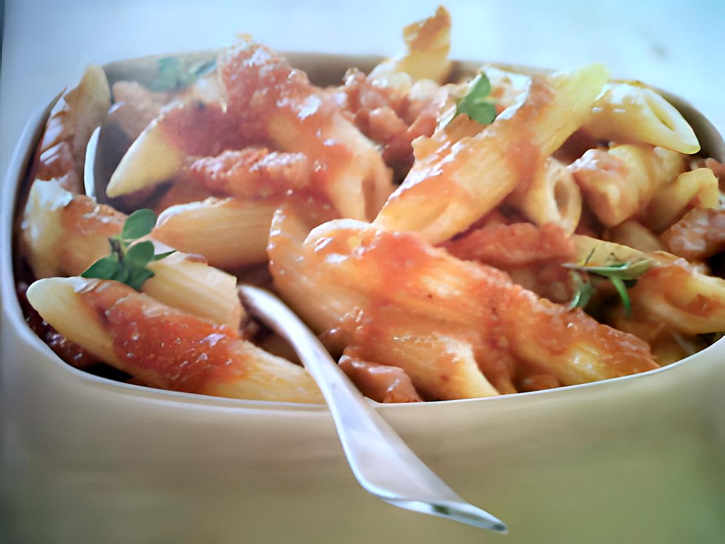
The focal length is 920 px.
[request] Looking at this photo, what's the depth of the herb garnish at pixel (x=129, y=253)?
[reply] about 15.2 centimeters
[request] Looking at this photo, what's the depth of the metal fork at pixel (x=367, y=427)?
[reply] about 13.7 centimeters
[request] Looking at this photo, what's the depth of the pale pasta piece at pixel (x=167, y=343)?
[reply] about 14.5 centimeters
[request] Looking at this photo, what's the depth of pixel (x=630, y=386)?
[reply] about 14.4 centimeters
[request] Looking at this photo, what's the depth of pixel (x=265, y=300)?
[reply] about 15.3 centimeters
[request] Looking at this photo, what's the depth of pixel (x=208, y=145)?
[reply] about 16.5 centimeters
